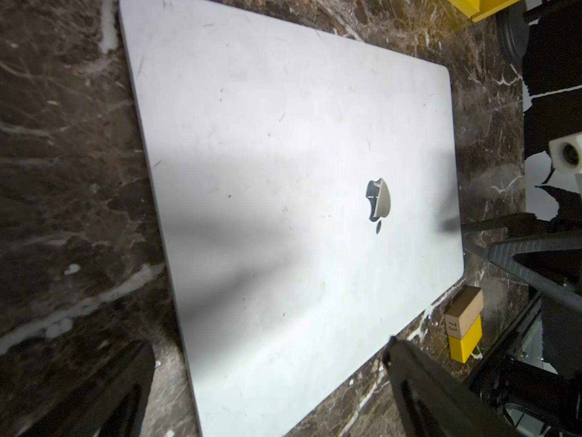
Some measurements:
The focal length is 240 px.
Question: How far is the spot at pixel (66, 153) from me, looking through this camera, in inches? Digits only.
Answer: 3.4

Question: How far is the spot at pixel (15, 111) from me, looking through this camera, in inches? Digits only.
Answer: 3.0

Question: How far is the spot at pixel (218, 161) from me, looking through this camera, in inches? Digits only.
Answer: 4.5

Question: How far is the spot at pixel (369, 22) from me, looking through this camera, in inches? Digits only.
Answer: 7.9

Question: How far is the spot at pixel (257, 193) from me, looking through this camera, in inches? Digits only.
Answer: 5.0

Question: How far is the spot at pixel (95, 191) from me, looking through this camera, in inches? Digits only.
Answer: 3.6

